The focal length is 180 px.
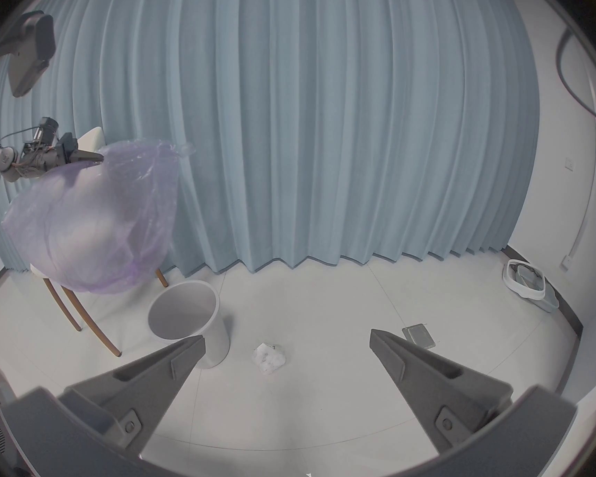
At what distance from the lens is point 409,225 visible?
32.88 inches

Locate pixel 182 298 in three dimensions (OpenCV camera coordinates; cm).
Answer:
(-39.3, 20.2, 51.7)

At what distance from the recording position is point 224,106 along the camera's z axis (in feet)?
1.80

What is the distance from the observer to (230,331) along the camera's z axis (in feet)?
1.95

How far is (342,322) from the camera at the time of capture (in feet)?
2.09

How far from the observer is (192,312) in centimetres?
55.3

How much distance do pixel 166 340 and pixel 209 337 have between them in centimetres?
11.4

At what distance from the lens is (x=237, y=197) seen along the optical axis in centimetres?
70.2

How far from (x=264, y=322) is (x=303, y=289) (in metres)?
0.23

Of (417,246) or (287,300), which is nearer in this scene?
(287,300)

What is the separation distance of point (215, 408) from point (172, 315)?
320mm

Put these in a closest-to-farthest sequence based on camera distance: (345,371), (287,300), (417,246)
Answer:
(345,371) < (287,300) < (417,246)

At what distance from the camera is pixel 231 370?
1.539ft

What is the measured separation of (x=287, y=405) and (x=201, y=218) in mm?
741

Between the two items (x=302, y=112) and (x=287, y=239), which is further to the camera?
(x=287, y=239)

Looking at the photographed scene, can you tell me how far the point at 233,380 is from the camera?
0.44m

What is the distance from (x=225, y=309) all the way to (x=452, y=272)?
121.9 centimetres

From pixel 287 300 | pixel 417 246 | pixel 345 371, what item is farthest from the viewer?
pixel 417 246

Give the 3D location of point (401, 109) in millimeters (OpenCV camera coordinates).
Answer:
(404, -502, 559)

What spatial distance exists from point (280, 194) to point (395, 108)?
0.59 meters

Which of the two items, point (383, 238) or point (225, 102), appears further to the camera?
point (383, 238)

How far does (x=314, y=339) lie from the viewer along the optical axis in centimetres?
58.0

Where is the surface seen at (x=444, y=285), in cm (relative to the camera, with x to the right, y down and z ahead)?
(76.9, 23.1, 76.7)
